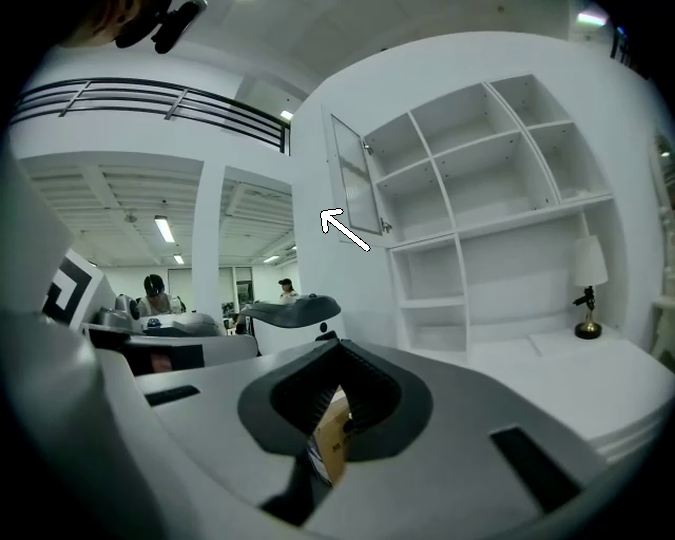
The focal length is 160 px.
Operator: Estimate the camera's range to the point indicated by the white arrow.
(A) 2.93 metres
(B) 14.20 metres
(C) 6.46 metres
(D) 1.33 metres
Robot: D
